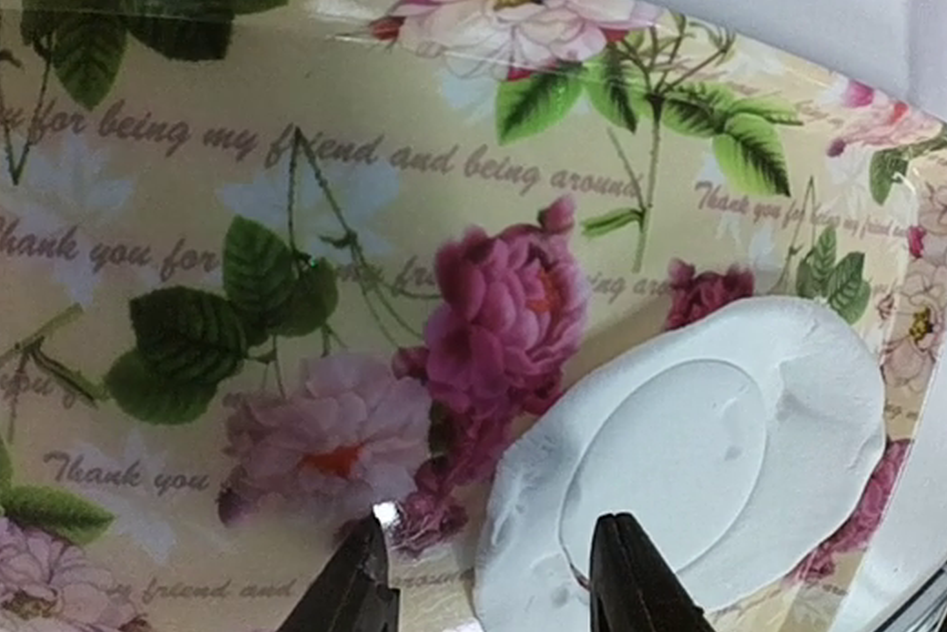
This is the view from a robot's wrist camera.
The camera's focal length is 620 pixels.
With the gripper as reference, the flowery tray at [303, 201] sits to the left.
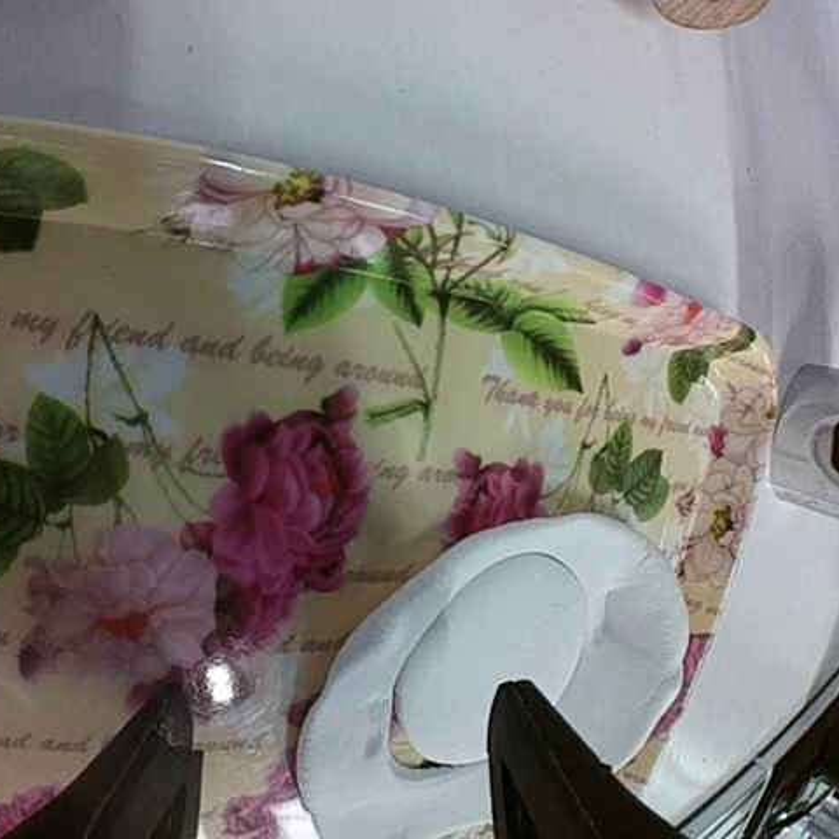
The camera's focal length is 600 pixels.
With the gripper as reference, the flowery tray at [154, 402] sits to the left.
